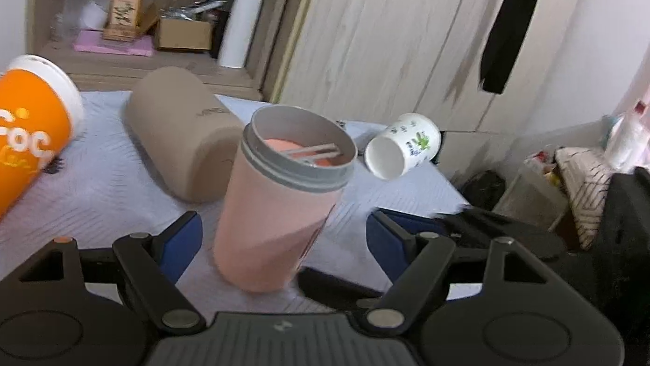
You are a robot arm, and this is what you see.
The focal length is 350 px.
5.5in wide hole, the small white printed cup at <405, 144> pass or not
yes
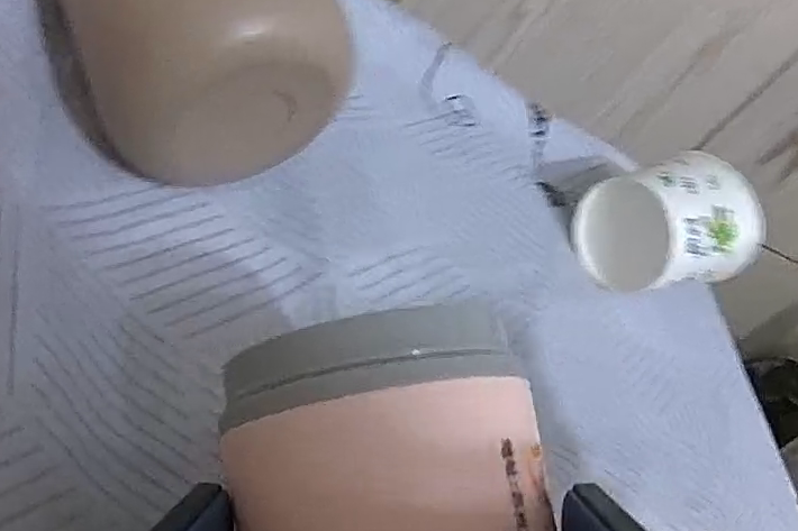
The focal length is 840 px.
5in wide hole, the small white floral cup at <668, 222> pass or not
yes
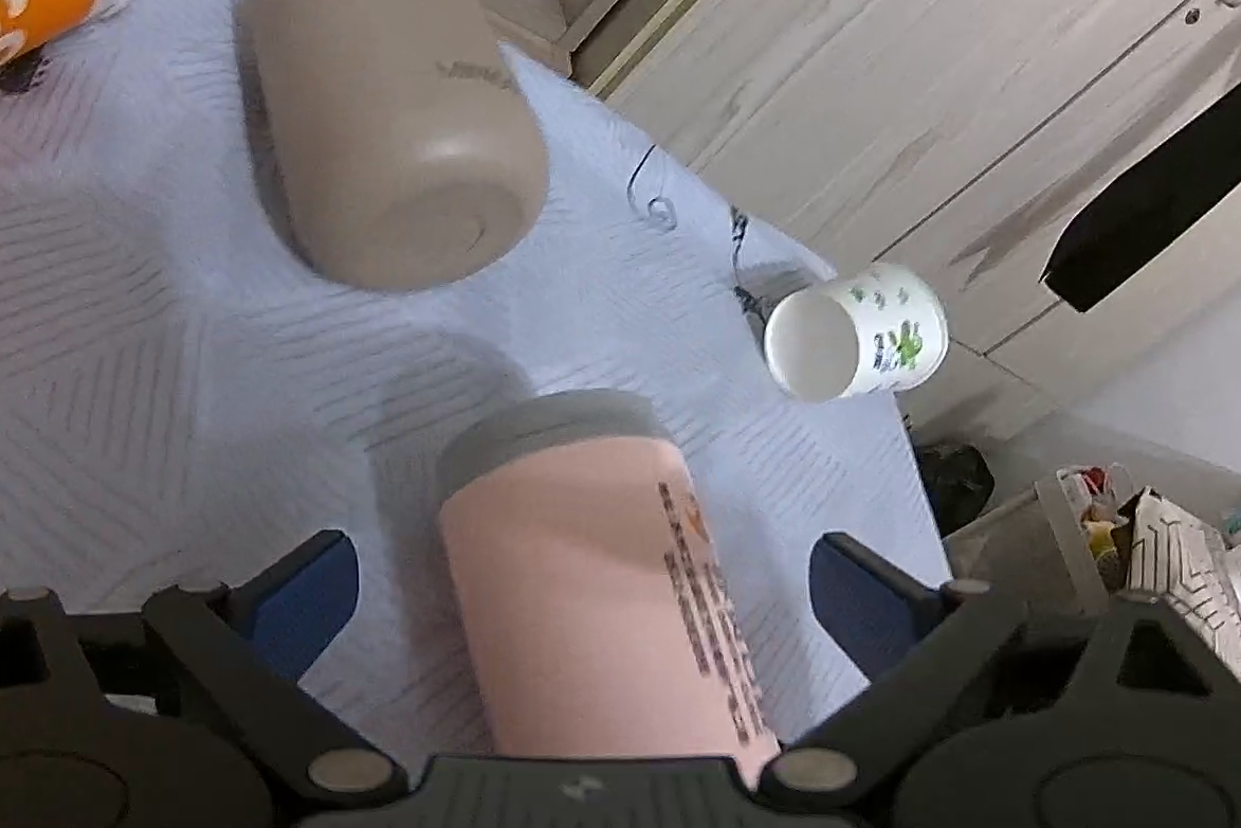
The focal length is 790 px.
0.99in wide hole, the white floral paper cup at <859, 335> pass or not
no
